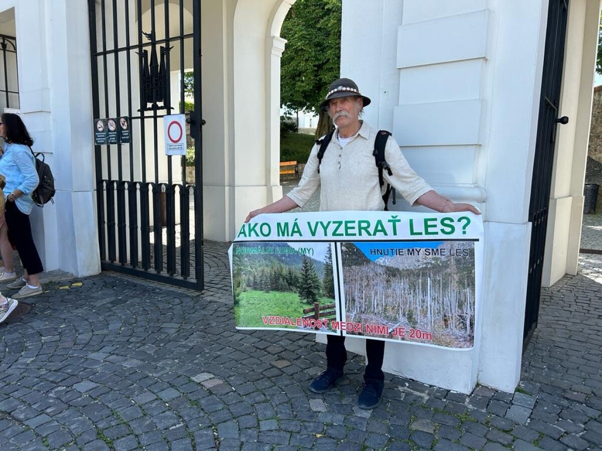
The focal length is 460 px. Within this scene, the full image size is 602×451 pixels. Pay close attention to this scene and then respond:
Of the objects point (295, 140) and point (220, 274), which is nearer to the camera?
point (220, 274)

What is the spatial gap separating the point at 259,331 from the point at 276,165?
499 centimetres

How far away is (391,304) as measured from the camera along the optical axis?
2.84 metres

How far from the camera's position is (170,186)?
533 cm

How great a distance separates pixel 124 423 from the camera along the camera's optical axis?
2.75 m

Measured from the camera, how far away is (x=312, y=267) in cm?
298

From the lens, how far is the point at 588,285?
19.5 ft

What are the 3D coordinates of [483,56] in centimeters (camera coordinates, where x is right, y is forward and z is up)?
(116, 290, 107)

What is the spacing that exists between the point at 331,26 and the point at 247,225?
18648 mm

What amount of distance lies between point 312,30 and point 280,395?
20307 millimetres

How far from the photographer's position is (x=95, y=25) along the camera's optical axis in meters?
5.82

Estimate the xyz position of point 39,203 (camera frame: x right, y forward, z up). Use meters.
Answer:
(-3.02, 5.29, 0.25)

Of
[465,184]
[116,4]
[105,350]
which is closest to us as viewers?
[465,184]

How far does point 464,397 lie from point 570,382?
866 millimetres

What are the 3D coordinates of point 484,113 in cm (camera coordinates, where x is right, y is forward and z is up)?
(120, 298, 73)

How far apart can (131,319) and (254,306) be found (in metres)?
1.87

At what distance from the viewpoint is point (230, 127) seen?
7.96 meters

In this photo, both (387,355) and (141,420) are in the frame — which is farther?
(387,355)

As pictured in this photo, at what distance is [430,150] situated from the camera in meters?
3.19

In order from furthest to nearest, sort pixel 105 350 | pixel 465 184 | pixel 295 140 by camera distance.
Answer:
pixel 295 140, pixel 105 350, pixel 465 184

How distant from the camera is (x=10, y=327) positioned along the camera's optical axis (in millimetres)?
4246

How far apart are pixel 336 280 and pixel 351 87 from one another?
1.21 metres
